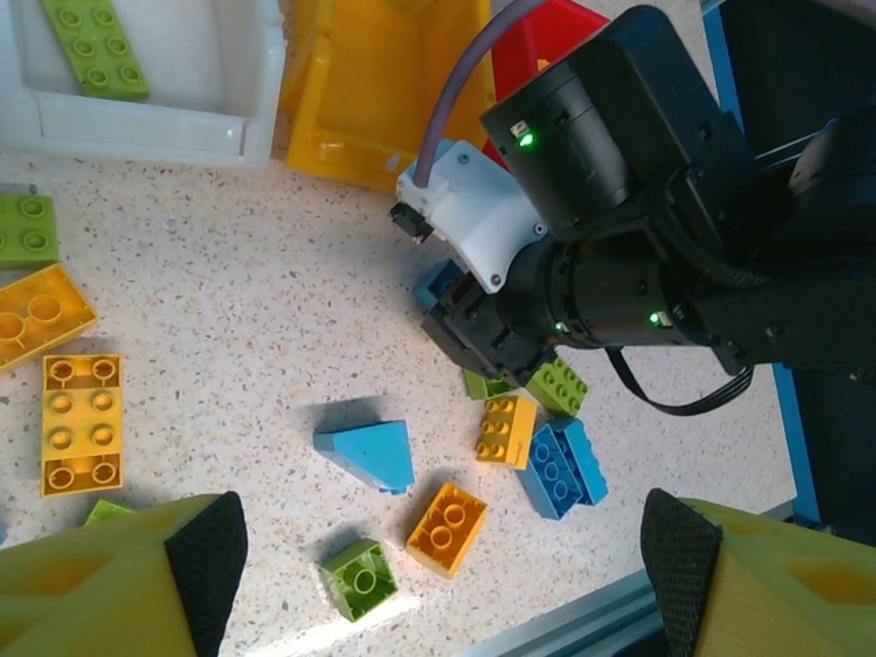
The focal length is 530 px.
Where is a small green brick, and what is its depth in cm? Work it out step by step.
Location: (359, 578)
Endpoints: (342, 549), (376, 605)
Span in pixels = √((376 − 342)² + (605 − 549)²) = 66 px
Physical span ≈ 3.7 cm
Depth = focal length × physical span ÷ span in pixels = 530 × 3.7 ÷ 66 = 29.7 cm
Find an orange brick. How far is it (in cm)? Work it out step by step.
Location: (446, 527)
Endpoints: (426, 565), (471, 494)
Span in pixels = √((471 − 426)² + (565 − 494)²) = 84 px
Physical span ≈ 5.1 cm
Depth = focal length × physical span ÷ span in pixels = 530 × 5.1 ÷ 84 = 32.2 cm
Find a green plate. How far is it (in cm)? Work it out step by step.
Location: (97, 49)
Endpoints: (67, 61), (125, 36)
Span in pixels = √((125 − 67)² + (61 − 36)²) = 63 px
Physical span ≈ 3.2 cm
Depth = focal length × physical span ÷ span in pixels = 530 × 3.2 ÷ 63 = 26.9 cm
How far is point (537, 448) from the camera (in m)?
0.386
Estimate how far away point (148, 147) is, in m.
0.267
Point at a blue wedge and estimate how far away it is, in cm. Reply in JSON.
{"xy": [367, 455], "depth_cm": 30.5}
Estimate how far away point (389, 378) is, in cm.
35.6
